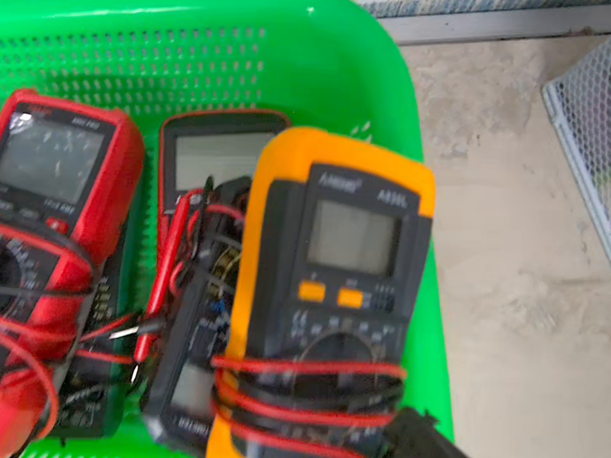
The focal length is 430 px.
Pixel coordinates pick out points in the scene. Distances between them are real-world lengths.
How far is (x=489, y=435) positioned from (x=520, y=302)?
0.249ft

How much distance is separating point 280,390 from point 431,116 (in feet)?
0.773

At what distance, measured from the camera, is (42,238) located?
184mm

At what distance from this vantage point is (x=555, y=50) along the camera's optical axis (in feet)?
1.153

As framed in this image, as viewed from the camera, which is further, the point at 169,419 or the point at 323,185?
the point at 169,419

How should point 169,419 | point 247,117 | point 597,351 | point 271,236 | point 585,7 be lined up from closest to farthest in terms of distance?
point 271,236
point 169,419
point 247,117
point 597,351
point 585,7

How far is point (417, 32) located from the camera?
0.364 metres

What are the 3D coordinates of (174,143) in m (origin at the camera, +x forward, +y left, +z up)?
(0.264, 0.085, 0.052)

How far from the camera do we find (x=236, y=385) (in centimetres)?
15.5

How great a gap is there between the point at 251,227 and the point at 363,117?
0.098m

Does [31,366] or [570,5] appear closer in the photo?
[31,366]

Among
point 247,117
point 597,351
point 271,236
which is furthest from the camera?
point 597,351

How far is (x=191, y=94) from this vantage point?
272 millimetres

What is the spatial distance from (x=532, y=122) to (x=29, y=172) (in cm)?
32.5

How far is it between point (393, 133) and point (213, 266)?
0.331ft

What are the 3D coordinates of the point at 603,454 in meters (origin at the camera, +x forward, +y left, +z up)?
(0.300, -0.156, -0.115)

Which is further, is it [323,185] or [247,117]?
[247,117]

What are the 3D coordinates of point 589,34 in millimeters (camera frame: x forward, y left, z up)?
(380, -201, 137)

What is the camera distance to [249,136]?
27.4 centimetres

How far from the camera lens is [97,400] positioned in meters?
0.224

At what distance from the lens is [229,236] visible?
19.8cm

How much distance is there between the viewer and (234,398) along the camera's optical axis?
0.152m

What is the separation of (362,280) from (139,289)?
0.486 feet
